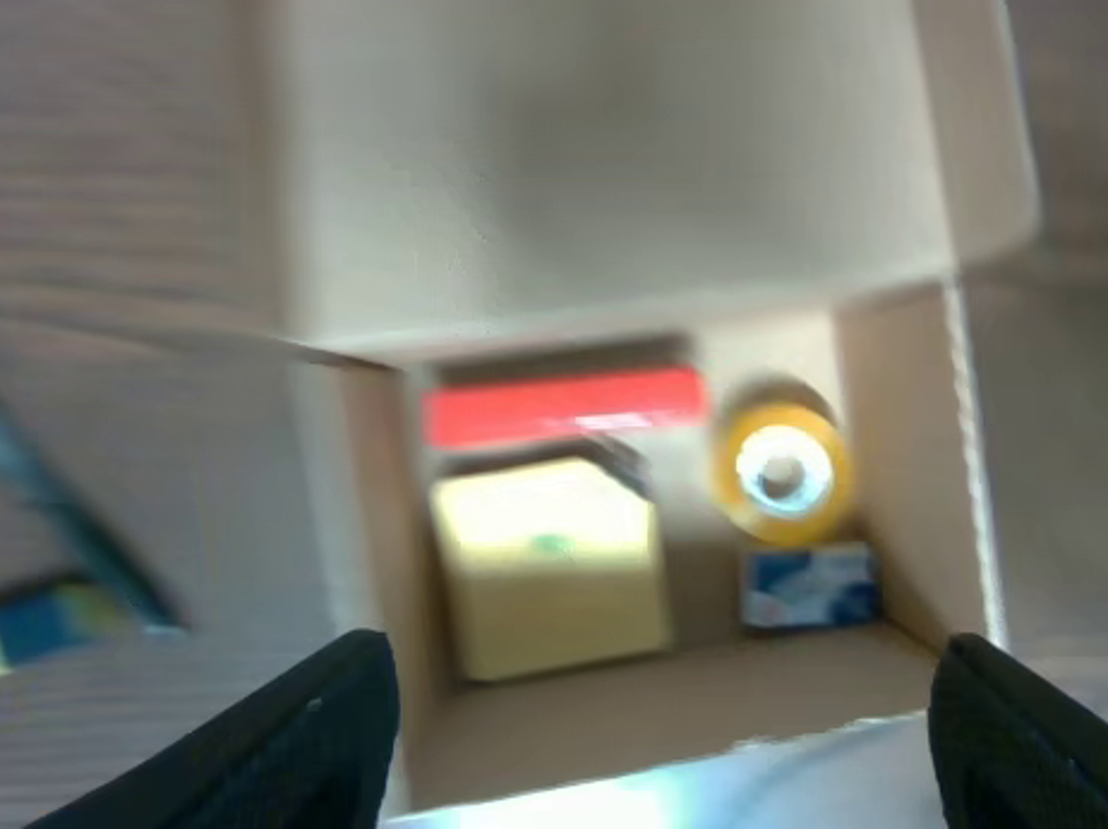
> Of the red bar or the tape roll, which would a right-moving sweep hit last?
The tape roll
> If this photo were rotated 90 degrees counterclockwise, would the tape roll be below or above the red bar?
Above
